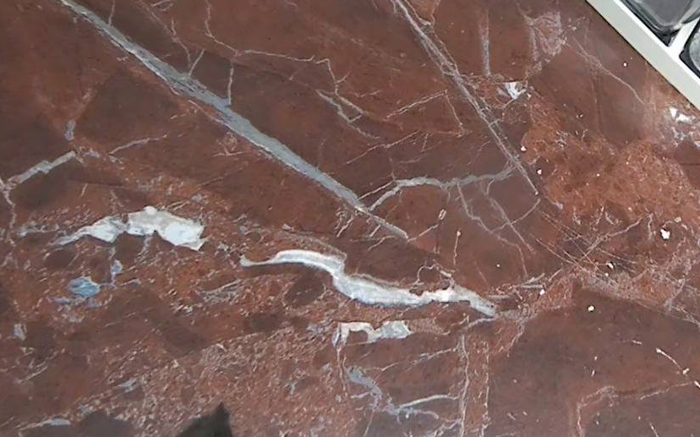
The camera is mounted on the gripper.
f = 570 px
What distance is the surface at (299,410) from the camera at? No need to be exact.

29cm

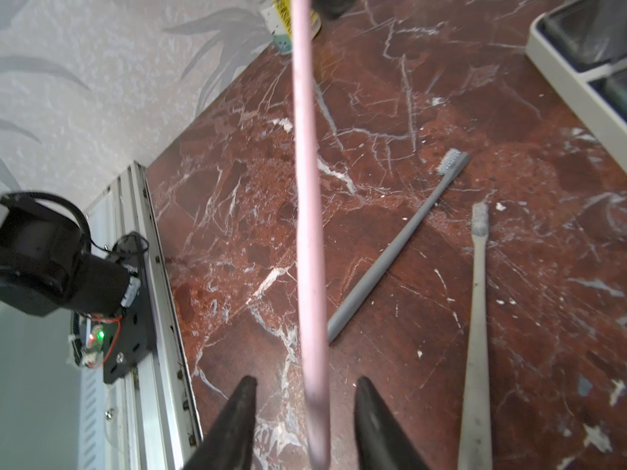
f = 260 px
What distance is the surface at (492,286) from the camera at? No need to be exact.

18cm

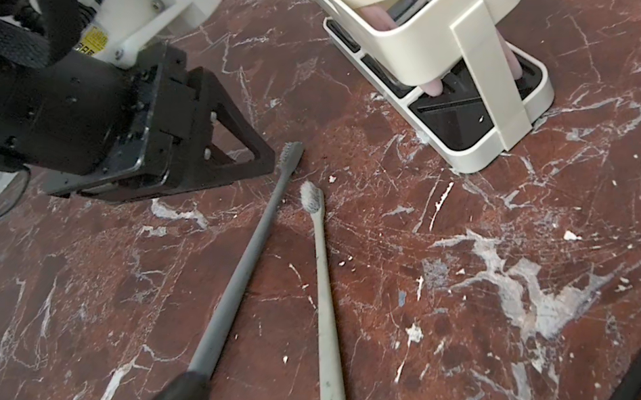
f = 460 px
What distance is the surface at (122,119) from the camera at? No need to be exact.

26cm

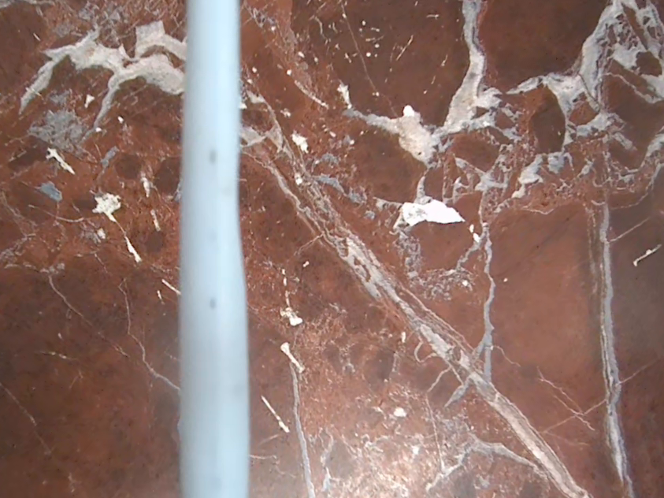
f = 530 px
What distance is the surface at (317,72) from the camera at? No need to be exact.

23cm

